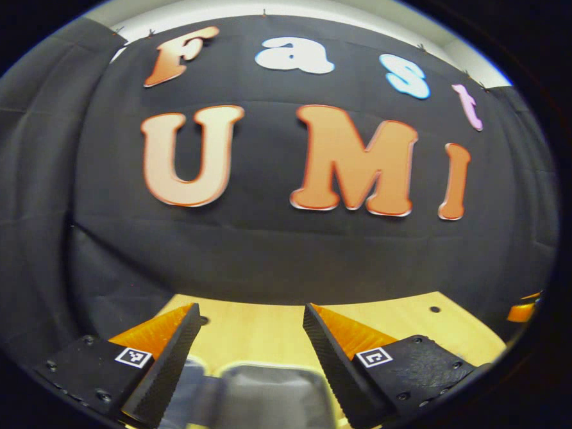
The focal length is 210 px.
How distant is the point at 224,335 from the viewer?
0.447m

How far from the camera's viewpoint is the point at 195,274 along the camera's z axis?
600 mm

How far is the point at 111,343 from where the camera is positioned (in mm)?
52

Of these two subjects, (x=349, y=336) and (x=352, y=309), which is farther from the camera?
(x=352, y=309)

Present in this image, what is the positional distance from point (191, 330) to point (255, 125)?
1.609 feet

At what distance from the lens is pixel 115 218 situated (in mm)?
499

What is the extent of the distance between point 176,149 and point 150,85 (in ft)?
0.937

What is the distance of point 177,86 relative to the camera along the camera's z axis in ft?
1.341

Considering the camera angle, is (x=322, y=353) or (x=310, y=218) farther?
(x=310, y=218)

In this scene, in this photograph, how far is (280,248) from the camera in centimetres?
55.7

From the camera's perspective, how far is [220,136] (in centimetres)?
45.6

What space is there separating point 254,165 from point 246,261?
313 millimetres

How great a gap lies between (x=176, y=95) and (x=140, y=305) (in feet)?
2.829

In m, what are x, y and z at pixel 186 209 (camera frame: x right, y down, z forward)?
(-0.283, -0.018, 0.536)

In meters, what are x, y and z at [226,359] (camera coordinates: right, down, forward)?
(-0.121, 0.387, 0.352)

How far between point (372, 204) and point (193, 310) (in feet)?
1.754

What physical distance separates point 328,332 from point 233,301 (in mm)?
624

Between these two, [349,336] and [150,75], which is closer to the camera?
[349,336]

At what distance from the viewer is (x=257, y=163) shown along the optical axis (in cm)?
48.6

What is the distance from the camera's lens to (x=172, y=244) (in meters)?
0.567

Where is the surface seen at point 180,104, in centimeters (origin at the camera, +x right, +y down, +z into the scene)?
(-27.1, -34.9, 43.0)
